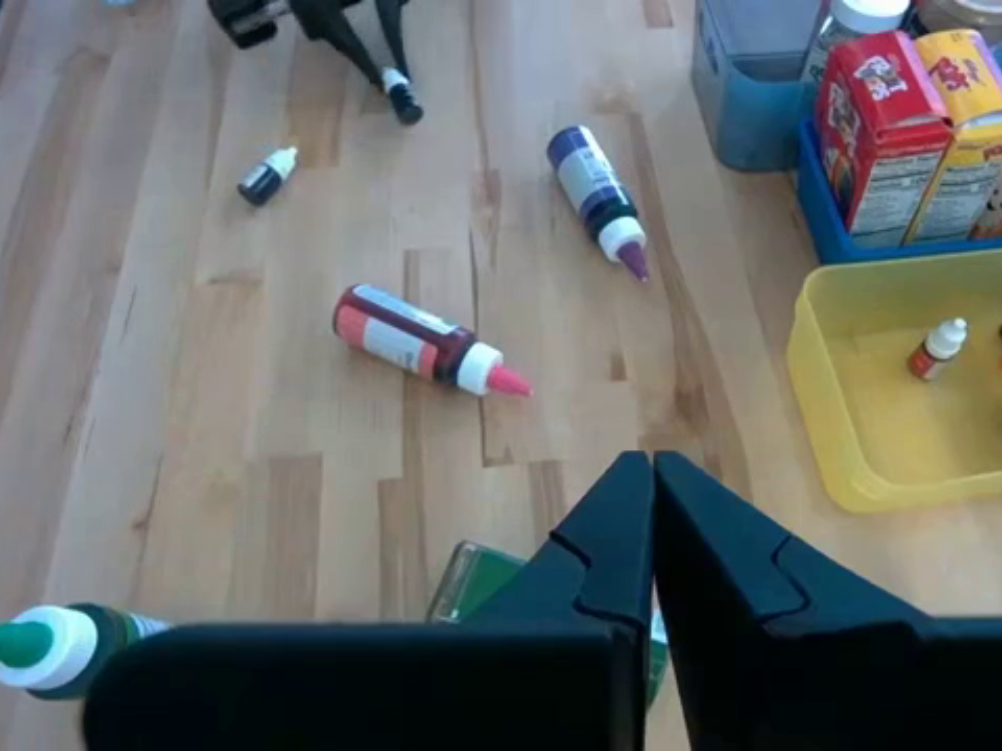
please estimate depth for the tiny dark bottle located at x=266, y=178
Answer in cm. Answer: Depth: 44.4 cm.
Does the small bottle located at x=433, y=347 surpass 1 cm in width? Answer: Yes.
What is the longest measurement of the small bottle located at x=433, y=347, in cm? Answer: I'd guess 11.9 cm.
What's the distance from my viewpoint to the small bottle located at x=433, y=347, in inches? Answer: About 14.6 in.
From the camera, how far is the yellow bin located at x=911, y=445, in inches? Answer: The camera is 15.2 in from the yellow bin located at x=911, y=445.
